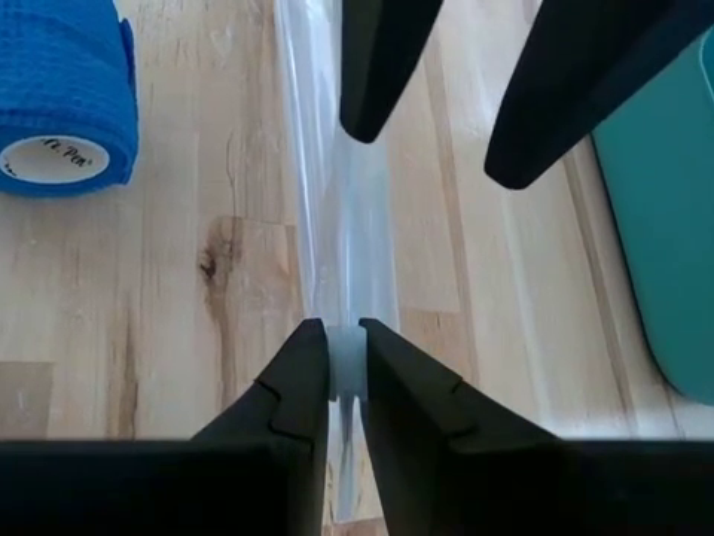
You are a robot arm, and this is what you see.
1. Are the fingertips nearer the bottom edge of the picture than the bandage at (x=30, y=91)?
Yes.
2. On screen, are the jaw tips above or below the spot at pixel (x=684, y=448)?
Above.
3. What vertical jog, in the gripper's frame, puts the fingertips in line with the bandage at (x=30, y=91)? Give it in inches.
Up by 2.1 inches.
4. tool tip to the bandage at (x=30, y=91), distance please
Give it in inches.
About 3.8 inches.
